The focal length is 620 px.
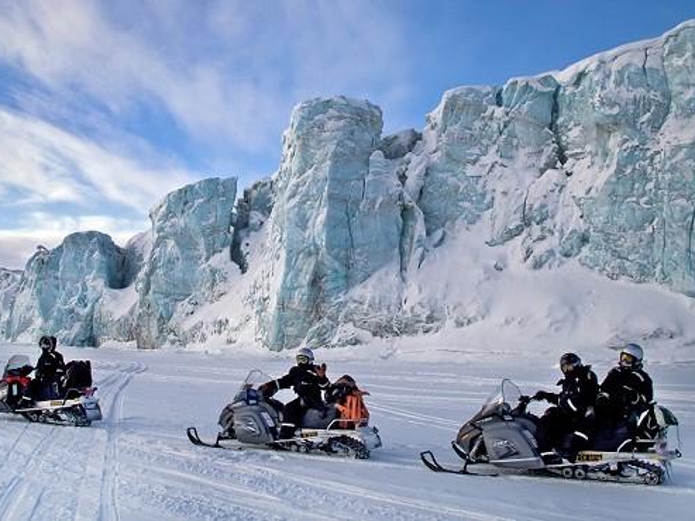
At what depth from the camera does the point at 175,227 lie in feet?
161

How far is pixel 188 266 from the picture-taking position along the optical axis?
49.4 meters

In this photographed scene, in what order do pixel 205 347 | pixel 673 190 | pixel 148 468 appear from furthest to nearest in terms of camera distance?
pixel 205 347 > pixel 673 190 > pixel 148 468

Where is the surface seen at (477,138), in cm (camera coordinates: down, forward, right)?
(-738, 3803, 783)

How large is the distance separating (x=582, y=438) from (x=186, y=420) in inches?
255

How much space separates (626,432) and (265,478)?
151 inches

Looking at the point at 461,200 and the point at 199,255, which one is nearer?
the point at 461,200

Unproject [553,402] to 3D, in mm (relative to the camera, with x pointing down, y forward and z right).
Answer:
(1576, 7016, 2287)

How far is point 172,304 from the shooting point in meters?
49.4

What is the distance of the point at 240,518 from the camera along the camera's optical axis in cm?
488

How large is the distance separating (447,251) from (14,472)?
104ft

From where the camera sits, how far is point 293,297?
3730 centimetres

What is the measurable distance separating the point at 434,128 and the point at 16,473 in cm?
3684

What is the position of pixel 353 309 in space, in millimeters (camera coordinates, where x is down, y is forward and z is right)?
(2793, 35927, 313)

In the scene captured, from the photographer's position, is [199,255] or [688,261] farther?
[199,255]

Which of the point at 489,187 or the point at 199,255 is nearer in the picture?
the point at 489,187

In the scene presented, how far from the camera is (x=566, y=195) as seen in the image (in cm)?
3483

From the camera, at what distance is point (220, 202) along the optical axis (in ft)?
161

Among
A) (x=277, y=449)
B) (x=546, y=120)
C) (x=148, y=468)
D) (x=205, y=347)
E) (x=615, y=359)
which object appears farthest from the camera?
(x=205, y=347)

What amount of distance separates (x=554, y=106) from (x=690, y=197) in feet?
32.4

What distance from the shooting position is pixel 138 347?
49734 millimetres

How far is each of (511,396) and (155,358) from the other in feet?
99.1

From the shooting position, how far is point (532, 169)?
36.9m
